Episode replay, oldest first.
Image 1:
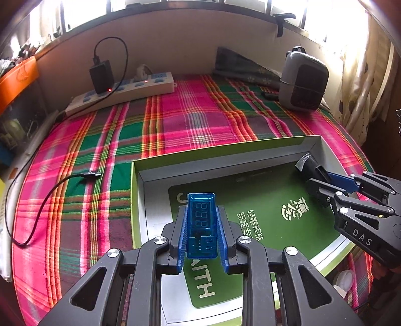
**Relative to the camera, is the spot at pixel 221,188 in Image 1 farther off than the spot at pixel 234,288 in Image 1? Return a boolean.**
true

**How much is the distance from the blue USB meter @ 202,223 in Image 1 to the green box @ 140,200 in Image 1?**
Roughly 2.4 inches in a straight line.

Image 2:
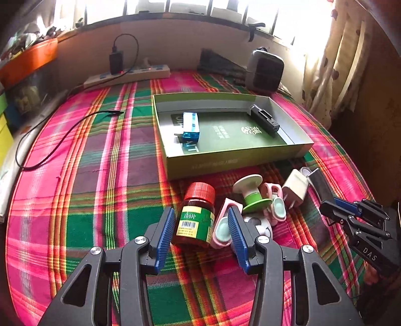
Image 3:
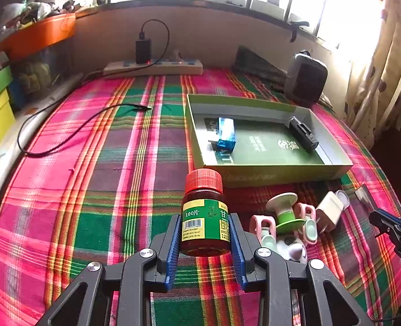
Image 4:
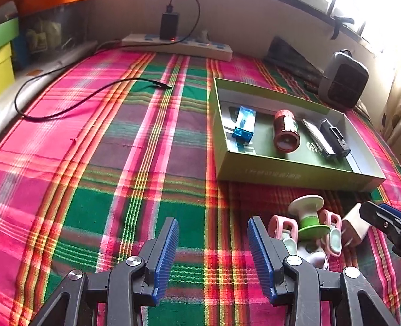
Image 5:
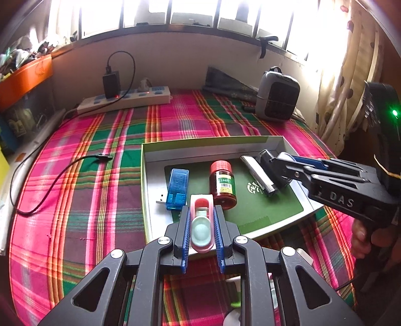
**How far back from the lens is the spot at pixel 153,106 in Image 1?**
Close to 9.9 inches.

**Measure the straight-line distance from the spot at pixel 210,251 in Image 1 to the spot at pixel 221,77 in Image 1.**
My estimate is 15.6 inches.

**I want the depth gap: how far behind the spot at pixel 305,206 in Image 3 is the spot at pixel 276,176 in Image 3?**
It's 1.0 inches farther away.

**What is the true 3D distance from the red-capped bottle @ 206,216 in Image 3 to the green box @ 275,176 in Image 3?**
About 4.6 inches apart.

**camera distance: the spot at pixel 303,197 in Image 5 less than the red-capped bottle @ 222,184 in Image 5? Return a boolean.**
false

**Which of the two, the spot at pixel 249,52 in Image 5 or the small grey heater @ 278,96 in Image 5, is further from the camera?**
The spot at pixel 249,52 in Image 5 is deeper.

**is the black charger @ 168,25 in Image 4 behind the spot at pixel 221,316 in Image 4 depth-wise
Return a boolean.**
true

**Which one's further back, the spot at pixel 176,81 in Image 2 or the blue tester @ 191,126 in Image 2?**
Looks like the spot at pixel 176,81 in Image 2.

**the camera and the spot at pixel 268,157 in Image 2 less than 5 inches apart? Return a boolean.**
false

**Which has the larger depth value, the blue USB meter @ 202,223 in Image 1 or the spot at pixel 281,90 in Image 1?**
That would be the spot at pixel 281,90 in Image 1.

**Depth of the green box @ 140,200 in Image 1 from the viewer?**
5.2 inches or so.

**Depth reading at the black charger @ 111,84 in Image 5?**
Estimated at 11.7 inches.

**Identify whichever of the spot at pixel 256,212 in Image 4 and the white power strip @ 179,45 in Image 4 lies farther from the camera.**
It would be the white power strip @ 179,45 in Image 4.

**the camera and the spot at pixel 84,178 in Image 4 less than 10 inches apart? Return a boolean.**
true

